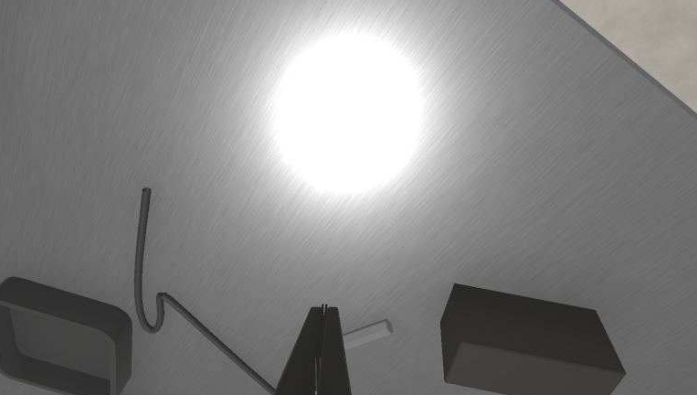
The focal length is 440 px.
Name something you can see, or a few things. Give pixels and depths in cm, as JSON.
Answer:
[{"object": "block", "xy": [528, 348], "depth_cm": 21.6}, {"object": "hex key", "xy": [367, 334], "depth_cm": 26.9}, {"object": "tray", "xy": [57, 343], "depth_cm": 32.2}]

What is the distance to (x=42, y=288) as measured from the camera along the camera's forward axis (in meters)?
0.292

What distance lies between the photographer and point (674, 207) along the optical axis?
0.686 feet

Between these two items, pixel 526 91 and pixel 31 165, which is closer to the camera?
pixel 526 91

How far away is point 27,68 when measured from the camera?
213 mm

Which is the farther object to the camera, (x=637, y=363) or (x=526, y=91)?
(x=637, y=363)

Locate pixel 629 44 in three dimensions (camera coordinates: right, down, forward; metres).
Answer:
(0.590, -0.321, 0.919)

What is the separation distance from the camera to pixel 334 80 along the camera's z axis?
0.647ft

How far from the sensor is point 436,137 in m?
0.206

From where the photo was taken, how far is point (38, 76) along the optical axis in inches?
8.44

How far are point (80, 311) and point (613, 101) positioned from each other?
327 mm

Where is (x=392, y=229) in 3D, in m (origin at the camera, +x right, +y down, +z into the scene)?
(0.024, 0.017, 0.236)

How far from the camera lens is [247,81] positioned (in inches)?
7.98

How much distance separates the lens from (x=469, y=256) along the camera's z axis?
239 mm

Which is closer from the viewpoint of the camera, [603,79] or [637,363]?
[603,79]

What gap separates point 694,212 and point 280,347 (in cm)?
24.8

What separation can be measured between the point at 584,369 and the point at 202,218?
8.37 inches

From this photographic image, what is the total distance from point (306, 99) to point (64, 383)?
29.5 cm
